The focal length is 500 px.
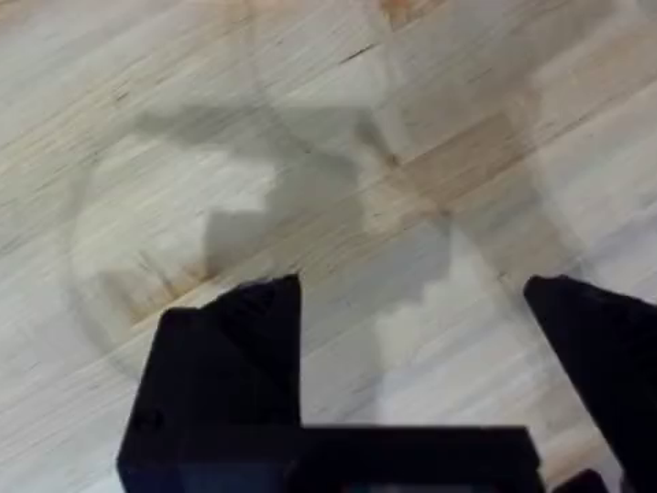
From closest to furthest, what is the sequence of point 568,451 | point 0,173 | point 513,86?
point 0,173
point 513,86
point 568,451

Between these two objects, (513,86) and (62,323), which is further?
(513,86)

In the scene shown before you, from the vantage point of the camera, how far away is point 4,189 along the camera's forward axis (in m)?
0.346

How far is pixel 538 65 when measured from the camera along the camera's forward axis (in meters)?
0.406

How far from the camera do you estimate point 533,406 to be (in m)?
0.439

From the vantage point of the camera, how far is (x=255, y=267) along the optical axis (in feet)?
1.257

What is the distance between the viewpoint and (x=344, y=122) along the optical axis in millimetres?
384

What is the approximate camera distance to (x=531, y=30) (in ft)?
1.320

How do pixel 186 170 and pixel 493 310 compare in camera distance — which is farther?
pixel 493 310

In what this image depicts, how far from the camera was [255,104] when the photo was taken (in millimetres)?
371

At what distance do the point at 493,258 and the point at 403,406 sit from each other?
0.470 ft

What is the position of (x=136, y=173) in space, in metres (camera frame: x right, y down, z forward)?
(-0.142, -0.054, 0.360)

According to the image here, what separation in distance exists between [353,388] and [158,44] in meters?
0.303

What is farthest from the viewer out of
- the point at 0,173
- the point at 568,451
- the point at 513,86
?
the point at 568,451

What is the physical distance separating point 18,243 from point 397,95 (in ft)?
0.994

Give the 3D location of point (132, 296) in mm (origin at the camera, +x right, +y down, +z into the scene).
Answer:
(-149, 38, 369)

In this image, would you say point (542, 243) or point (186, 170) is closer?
point (186, 170)

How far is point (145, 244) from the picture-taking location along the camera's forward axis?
367mm

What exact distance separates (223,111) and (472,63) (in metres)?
0.197

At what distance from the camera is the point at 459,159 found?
1.322 feet

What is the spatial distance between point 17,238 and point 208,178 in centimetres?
14.5

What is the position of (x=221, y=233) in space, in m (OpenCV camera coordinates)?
(-0.082, -0.010, 0.376)

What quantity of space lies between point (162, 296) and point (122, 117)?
0.135 metres
